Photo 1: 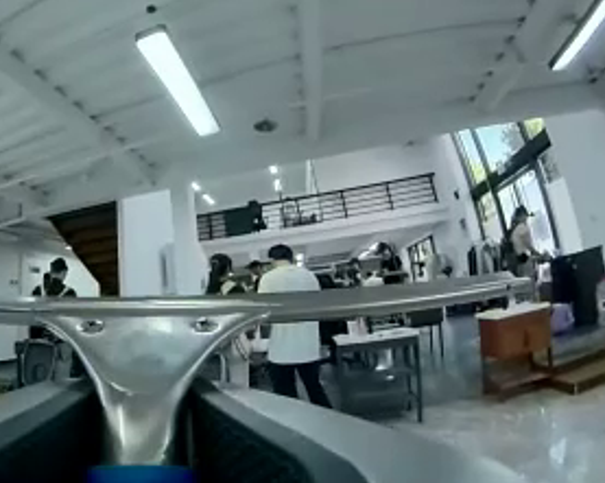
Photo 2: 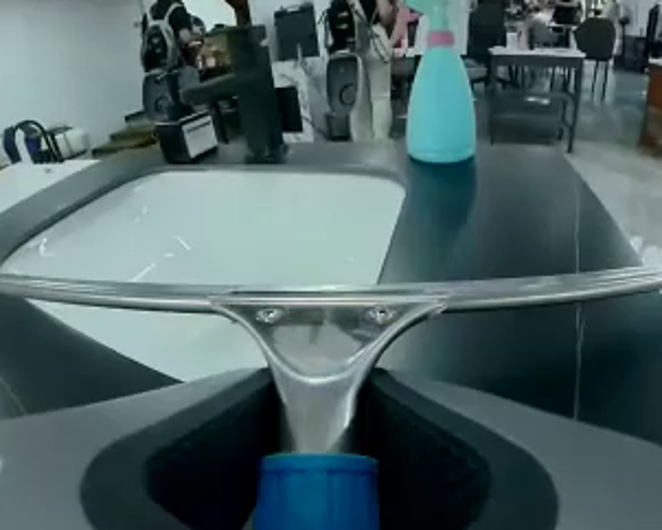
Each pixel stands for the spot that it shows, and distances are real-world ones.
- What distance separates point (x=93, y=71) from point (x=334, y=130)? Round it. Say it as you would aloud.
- fourteen feet
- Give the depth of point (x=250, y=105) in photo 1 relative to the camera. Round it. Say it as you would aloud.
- ten feet
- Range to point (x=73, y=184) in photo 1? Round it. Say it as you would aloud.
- twelve feet
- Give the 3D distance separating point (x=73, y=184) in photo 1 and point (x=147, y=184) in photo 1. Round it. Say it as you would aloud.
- four feet
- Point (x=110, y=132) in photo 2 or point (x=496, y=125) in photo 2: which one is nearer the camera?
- point (x=496, y=125) in photo 2
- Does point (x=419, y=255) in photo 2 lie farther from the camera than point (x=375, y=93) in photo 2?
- nope
